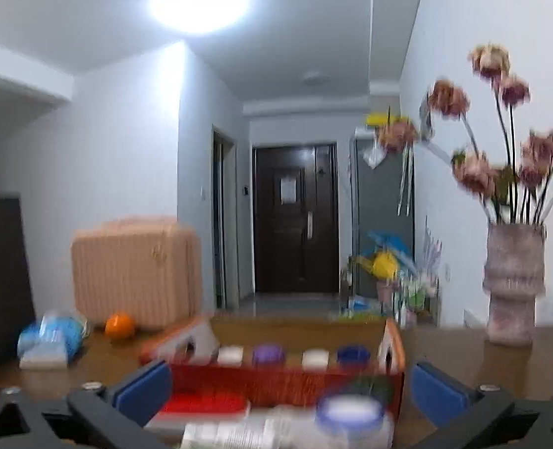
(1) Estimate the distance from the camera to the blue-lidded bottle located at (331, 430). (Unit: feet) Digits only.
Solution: 0.9
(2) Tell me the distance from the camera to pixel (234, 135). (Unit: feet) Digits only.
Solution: 15.0
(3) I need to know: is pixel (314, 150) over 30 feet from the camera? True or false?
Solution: false
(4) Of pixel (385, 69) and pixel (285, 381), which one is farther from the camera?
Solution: pixel (385, 69)
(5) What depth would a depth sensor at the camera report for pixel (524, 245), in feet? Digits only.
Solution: 1.9
